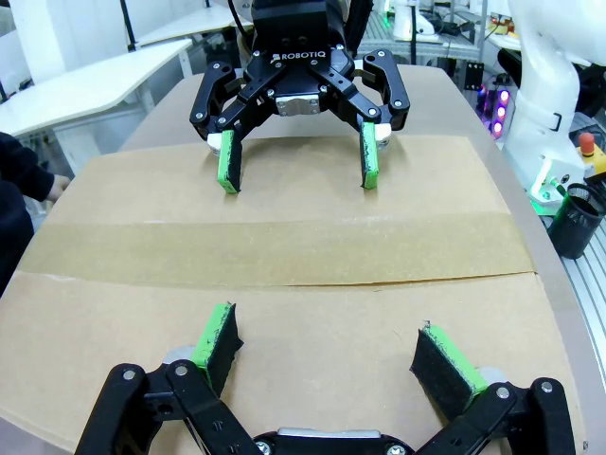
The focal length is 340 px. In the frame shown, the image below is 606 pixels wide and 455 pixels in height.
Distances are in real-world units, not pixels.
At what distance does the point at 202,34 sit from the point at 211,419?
1790 millimetres

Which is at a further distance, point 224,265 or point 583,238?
point 583,238

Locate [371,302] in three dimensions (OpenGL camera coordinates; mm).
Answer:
(33, -34, -162)

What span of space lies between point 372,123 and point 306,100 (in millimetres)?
49

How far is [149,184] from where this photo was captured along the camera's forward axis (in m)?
0.248

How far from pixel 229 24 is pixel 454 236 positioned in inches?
61.51

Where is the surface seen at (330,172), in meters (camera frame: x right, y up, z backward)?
(0.019, 0.042, -0.237)

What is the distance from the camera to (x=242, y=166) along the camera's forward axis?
0.824 feet

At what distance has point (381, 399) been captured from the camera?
12.8cm

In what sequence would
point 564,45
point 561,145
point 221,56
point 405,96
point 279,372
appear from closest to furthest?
1. point 279,372
2. point 405,96
3. point 564,45
4. point 561,145
5. point 221,56

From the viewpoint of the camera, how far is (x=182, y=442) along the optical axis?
115 millimetres

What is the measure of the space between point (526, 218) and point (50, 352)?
44.3 centimetres

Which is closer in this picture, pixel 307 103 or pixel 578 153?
pixel 307 103

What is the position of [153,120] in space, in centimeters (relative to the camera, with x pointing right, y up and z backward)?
(-27.9, 20.8, -57.8)

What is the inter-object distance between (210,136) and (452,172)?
0.170 meters

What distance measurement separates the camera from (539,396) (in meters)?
0.079

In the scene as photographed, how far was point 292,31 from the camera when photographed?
0.692 feet

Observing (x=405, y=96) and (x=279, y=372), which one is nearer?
(x=279, y=372)

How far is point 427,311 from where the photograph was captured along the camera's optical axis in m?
0.155

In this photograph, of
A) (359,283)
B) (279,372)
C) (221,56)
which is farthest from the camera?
(221,56)

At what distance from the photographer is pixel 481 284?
16.1cm

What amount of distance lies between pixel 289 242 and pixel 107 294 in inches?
4.43

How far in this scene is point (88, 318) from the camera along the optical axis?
0.165 meters
